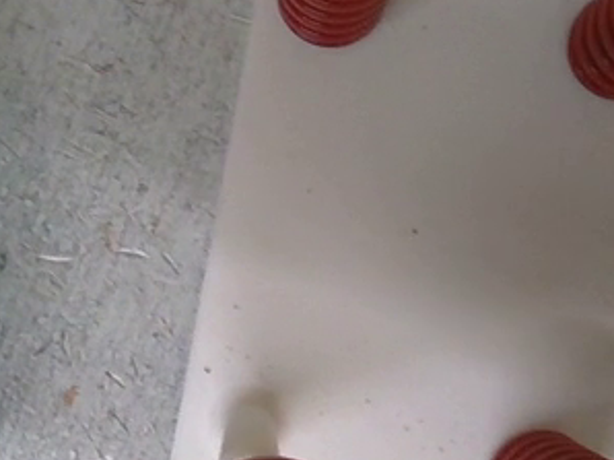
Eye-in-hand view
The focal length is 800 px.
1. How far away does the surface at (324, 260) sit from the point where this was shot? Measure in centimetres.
roughly 22.9 centimetres
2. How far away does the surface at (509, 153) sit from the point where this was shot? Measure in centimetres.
roughly 23.7 centimetres
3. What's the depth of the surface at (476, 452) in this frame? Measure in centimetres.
roughly 22.8 centimetres
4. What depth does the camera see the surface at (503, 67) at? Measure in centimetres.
roughly 23.9 centimetres
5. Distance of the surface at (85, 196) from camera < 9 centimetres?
nope
